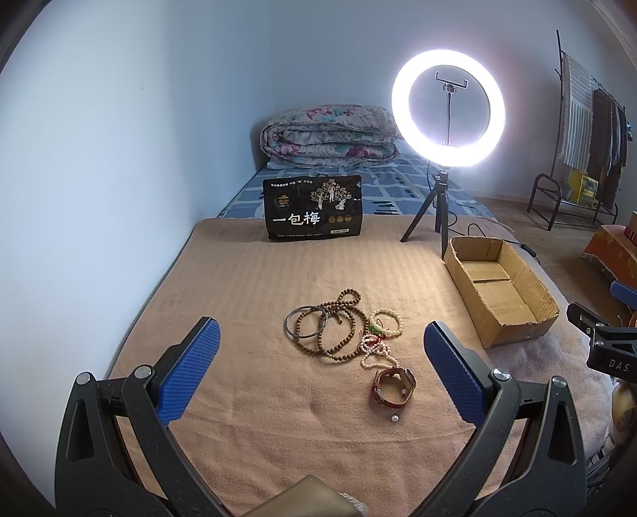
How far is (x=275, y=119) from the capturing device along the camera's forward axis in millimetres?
1078

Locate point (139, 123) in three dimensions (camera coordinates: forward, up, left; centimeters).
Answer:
(36.4, 27.2, 38.5)

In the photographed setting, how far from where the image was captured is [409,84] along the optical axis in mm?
382

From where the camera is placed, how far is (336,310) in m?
0.413

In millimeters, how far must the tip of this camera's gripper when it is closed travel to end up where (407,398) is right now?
237

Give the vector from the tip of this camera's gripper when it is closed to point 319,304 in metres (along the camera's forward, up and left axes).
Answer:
(0.299, -0.060, 0.000)

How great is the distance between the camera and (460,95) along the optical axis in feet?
1.207

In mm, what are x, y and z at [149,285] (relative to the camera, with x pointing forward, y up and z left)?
(445, -77, 379)

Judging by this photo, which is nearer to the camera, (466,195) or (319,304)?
(319,304)

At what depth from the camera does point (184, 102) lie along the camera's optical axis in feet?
1.685

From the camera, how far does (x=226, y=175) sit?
866 millimetres

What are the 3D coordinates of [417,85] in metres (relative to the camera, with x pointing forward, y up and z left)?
(0.387, 0.337, -0.200)

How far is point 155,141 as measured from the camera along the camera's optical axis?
43.4 cm

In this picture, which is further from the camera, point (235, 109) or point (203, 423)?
point (235, 109)

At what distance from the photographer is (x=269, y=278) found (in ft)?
1.609

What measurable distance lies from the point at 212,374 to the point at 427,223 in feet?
2.167

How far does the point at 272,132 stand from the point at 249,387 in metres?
1.122

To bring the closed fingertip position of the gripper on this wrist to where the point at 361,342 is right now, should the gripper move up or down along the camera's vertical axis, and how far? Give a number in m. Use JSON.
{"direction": "down", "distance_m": 0.105}

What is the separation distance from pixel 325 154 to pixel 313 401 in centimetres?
113.6

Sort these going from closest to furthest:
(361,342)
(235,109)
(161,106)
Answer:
(361,342) → (161,106) → (235,109)

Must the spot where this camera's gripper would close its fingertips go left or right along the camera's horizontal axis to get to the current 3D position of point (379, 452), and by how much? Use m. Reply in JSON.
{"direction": "right", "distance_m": 0.071}

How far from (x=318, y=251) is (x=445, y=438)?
1.502ft

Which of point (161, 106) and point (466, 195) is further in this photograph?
point (466, 195)

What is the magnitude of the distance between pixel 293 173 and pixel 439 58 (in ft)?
2.926

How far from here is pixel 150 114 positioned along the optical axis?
1.281 feet

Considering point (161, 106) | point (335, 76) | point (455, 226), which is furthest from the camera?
point (335, 76)

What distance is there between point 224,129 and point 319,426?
0.949 m
